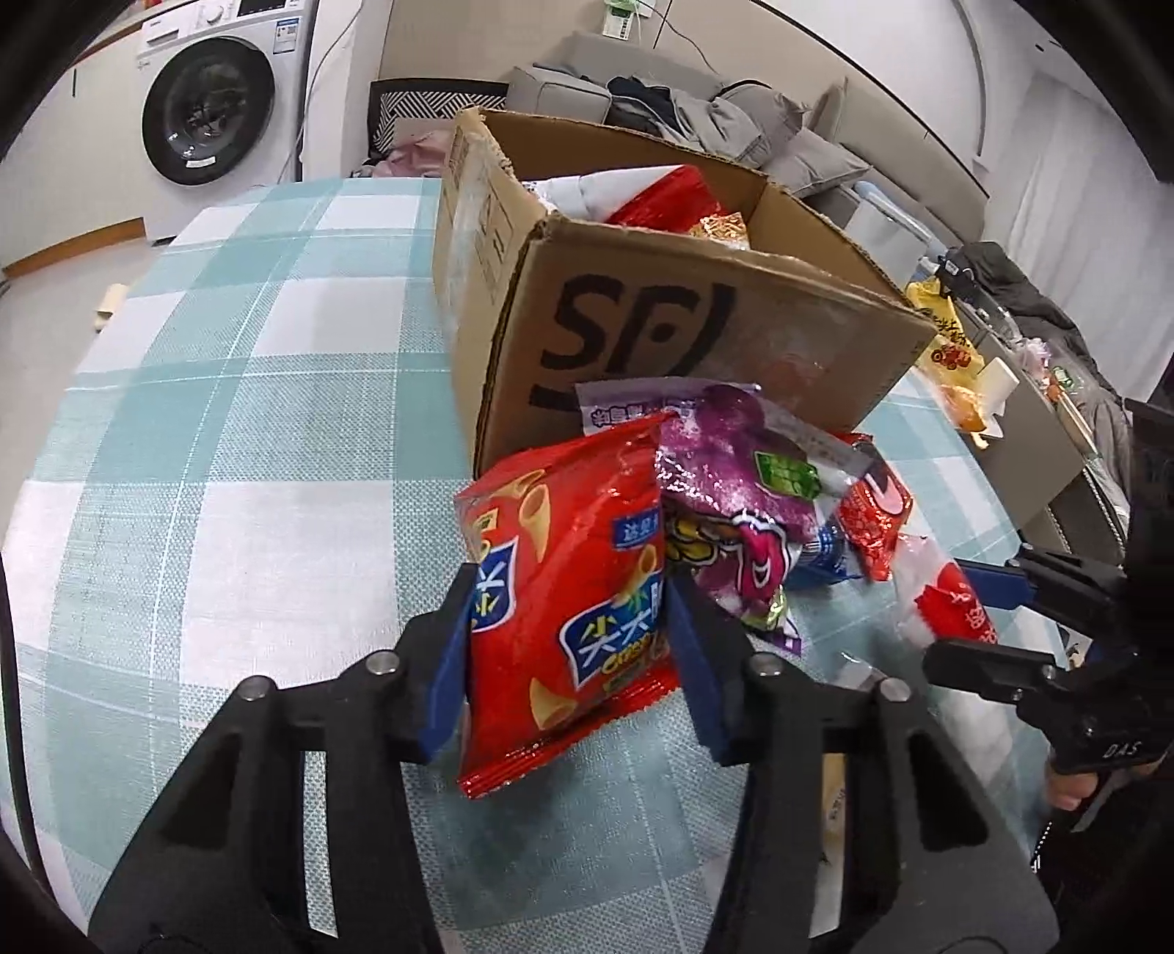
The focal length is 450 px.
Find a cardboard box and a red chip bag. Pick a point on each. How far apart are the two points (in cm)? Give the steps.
Cardboard box: at (548, 303), depth ≈ 12.1 cm
Red chip bag: at (569, 647), depth ≈ 9.6 cm
Offset in the image plane ≈ 8.6 cm
Depth offset = 12.1 - 9.6 = 2.5 cm
Total distance = sqrt(offset in the image plane^2 + depth offset^2) = sqrt(8.6^2 + 2.5^2) = 9.0 cm
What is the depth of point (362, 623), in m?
0.144
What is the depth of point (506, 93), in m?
1.572
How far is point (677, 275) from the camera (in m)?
0.123
